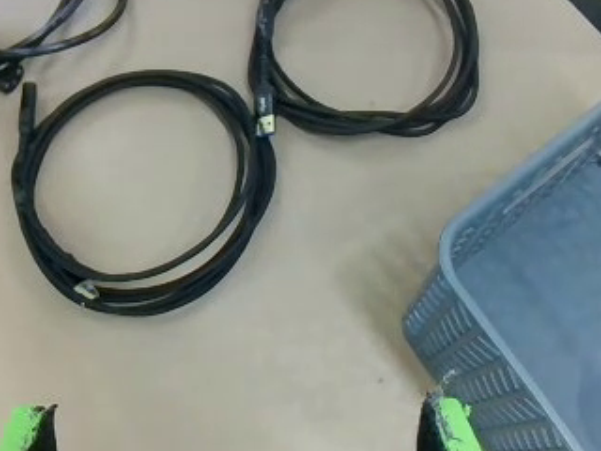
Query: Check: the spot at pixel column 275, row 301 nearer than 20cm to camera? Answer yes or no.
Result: no
